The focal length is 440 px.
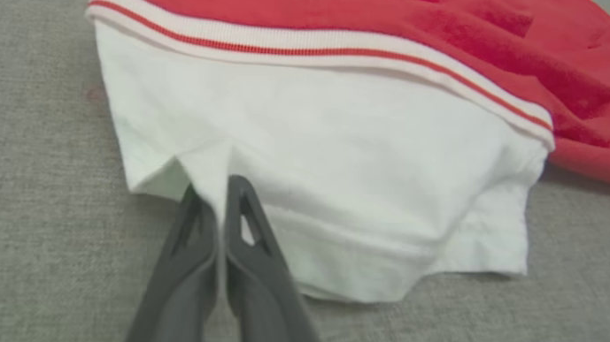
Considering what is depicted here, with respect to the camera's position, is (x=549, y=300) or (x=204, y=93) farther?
(x=549, y=300)

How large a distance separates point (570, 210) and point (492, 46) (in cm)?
7.0

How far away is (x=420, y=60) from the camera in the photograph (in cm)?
15.0

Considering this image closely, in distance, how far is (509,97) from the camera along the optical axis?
0.527ft

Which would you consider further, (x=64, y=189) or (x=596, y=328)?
(x=596, y=328)

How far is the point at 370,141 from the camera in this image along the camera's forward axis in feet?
0.423

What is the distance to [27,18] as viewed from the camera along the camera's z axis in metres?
0.163

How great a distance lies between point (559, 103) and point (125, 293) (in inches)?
6.66

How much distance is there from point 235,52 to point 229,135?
0.121ft

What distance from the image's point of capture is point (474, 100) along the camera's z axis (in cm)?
15.0

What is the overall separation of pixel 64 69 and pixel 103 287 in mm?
90

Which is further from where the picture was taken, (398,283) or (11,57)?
(11,57)

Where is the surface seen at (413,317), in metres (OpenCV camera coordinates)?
(0.031, 0.042, 0.132)

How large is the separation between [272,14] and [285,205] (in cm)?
8.0

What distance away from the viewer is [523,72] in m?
0.184

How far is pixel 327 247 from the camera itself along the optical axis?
115mm

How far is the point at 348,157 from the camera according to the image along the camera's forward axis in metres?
0.126

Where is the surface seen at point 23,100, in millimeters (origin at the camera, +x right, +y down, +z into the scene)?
(-96, -24, 134)

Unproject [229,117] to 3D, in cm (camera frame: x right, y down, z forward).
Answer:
(-2.2, -1.6, 12.7)

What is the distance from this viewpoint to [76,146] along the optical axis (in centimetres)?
12.9

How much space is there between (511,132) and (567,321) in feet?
0.204
